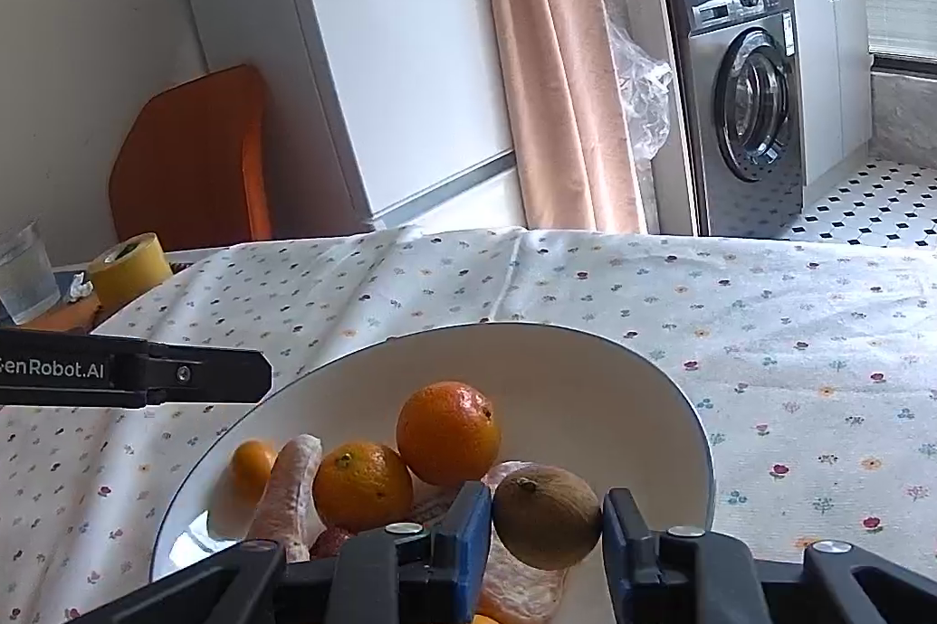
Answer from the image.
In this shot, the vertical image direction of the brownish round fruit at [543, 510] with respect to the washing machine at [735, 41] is down.
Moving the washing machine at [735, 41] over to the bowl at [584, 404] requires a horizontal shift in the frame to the left.
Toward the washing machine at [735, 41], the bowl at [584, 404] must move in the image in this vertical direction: up.
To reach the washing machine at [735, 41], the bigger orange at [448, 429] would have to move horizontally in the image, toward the right.
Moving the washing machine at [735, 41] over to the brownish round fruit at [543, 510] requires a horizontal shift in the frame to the left.
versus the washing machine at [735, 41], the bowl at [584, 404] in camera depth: closer
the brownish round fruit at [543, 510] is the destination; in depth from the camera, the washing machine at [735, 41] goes closer
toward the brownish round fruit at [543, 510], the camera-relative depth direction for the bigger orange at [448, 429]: closer
